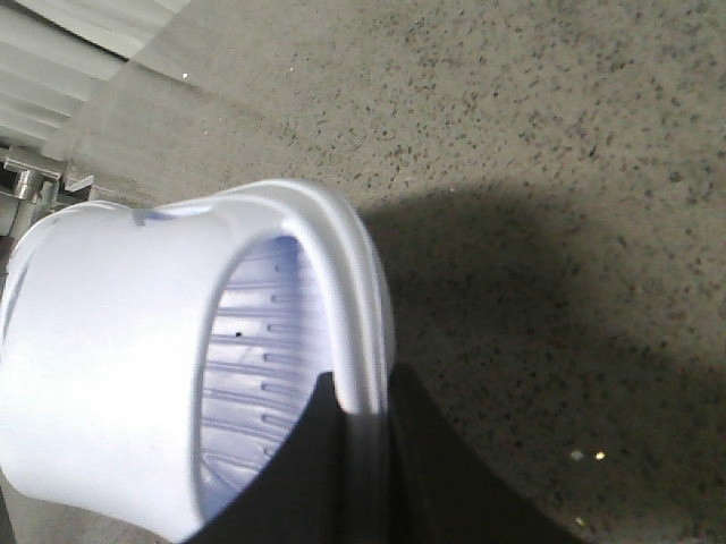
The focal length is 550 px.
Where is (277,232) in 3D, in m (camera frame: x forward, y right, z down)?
(0.128, -0.021, -0.006)

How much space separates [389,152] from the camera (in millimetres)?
259

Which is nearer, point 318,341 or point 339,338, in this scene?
point 339,338

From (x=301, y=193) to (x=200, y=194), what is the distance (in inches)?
13.19

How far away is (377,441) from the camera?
93 mm

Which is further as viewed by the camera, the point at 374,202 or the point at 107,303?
the point at 374,202

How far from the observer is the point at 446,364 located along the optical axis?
197mm

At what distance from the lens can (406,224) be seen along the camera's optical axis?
0.770 feet

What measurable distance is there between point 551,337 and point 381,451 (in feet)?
0.324

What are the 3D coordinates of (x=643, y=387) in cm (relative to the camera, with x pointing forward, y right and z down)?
(14.4, 7.1, 3.3)

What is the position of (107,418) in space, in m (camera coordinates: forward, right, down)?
(0.135, -0.063, 0.038)

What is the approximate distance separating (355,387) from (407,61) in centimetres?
20.7

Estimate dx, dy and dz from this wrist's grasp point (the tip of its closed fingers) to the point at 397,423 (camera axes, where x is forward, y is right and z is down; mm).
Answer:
(-28, 4, -6)

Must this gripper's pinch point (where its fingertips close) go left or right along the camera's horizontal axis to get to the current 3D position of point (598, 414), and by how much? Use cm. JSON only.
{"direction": "right", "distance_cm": 6.2}

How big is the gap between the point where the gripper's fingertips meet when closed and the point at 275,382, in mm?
52

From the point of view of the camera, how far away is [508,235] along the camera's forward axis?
19.1 centimetres

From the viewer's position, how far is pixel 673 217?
150 millimetres

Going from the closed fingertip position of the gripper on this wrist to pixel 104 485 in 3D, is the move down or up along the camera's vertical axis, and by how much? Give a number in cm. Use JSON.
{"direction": "down", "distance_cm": 2.4}

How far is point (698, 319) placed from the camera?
0.138 m

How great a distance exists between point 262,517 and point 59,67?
1.054 meters

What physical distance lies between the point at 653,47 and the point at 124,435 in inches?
7.18

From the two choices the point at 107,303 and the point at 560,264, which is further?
the point at 560,264

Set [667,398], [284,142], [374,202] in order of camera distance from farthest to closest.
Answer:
[284,142], [374,202], [667,398]

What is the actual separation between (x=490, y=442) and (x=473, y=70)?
146 millimetres

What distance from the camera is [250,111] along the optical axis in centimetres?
40.8

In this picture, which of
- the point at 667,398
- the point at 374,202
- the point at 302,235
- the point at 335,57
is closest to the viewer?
the point at 302,235

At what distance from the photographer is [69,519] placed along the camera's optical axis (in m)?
0.471
